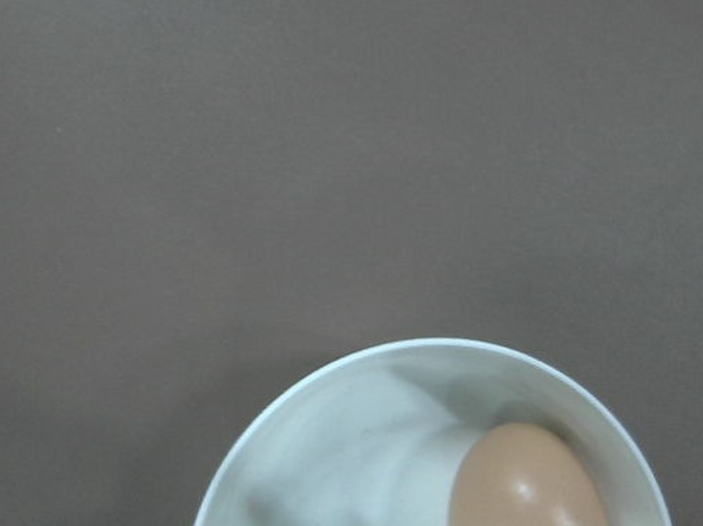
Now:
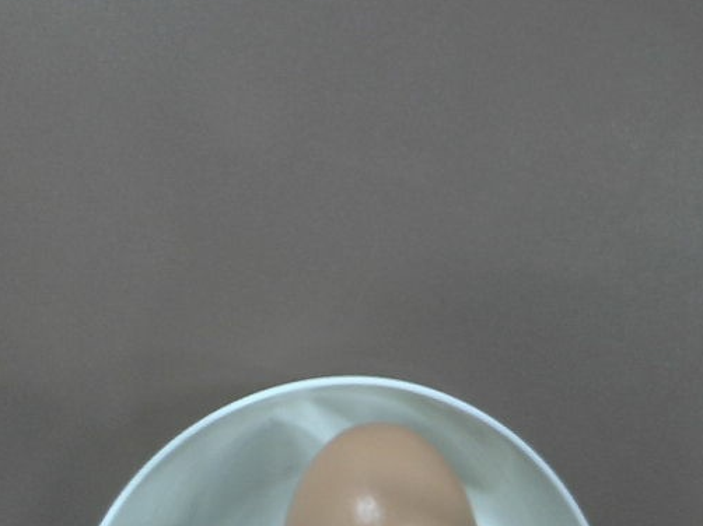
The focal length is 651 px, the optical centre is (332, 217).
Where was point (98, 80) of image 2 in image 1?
[197, 73]
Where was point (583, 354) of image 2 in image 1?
[632, 332]
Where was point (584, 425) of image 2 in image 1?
[633, 397]
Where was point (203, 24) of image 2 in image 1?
[293, 24]
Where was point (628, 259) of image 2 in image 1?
[673, 247]
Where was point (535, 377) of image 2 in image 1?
[589, 352]
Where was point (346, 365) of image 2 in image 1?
[418, 337]
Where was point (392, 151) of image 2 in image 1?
[462, 144]
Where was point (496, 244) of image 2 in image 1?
[555, 230]
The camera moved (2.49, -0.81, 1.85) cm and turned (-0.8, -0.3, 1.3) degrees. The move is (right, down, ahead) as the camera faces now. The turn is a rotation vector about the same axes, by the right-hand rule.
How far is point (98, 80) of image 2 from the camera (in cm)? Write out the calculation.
Same point in image 1: (197, 73)
Lens distortion: small
Without the rotation = (197, 73) rotated by (0.8, 0.3, -1.3) degrees = (197, 67)
Parallax in x = 197 − 98 = 99 px
Pixels from centre = 197 − 332 = -135 px
Depth = (focal length × move right − pixels from centre × move ahead) / parallax = (651 × 2.49 − (-135) × 1.85) / 99 = (1620.99 − (-249.75)) / 99 = 1870.74 / 99 = 18.9 cm
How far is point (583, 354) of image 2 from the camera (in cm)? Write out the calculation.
Same point in image 1: (632, 332)
Lens distortion: small
Without the rotation = (632, 332) rotated by (0.8, 0.3, -1.3) degrees = (638, 316)
Parallax in x = 638 − 583 = 55 px
Pixels from centre = 638 − 332 = 306 px
Depth = (focal length × move right − pixels from centre × move ahead) / parallax = (651 × 2.49 − 306 × 1.85) / 55 = (1620.99 − 566.1) / 55 = 1054.89 / 55 = 19.2 cm
